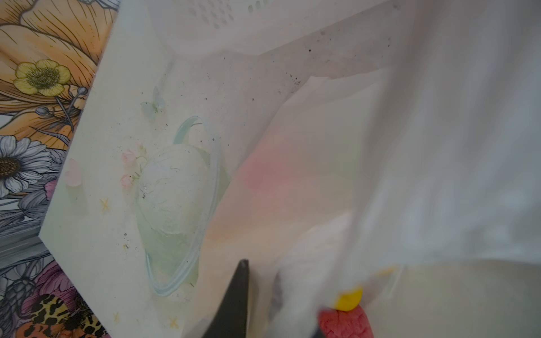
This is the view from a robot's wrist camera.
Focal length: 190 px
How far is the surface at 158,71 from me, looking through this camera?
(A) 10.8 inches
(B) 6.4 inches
A
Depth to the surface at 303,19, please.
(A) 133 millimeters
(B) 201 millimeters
B
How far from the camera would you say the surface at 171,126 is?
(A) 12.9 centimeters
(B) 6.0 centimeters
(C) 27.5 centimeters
C
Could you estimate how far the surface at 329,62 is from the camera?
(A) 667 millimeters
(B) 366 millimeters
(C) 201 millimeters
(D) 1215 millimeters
C
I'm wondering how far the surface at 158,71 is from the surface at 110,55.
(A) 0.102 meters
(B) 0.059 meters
A
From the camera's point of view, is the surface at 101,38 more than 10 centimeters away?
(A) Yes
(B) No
A
